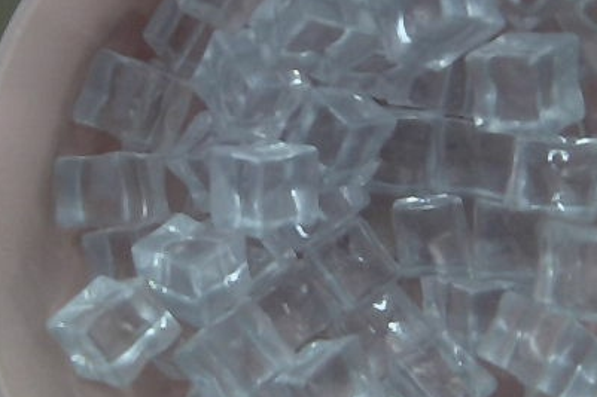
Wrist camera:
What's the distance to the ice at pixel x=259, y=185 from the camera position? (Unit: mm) About 174 mm
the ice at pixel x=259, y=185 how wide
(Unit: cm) About 2.9 cm
